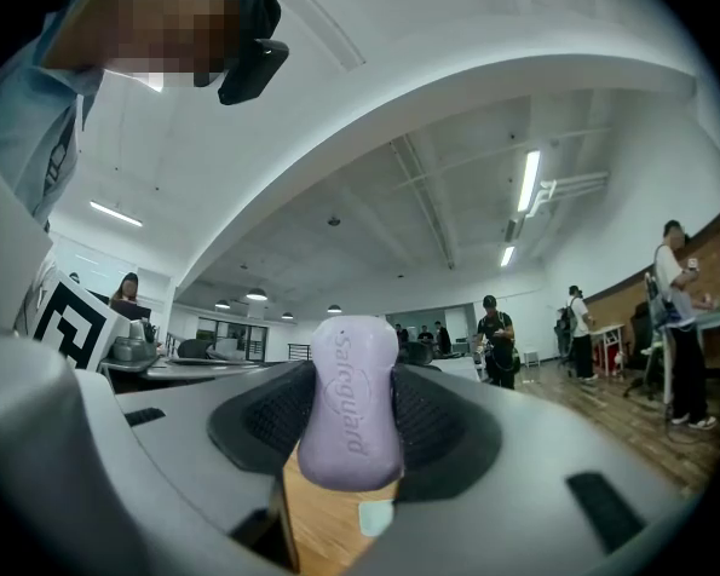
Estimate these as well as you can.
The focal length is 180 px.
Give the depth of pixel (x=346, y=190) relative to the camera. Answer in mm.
2646mm
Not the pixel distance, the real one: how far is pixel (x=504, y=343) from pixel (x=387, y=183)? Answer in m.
2.793m
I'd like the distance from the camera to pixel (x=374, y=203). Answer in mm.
2936mm
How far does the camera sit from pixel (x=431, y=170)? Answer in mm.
2209mm
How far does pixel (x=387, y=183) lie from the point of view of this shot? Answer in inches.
99.7in
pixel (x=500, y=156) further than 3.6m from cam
no
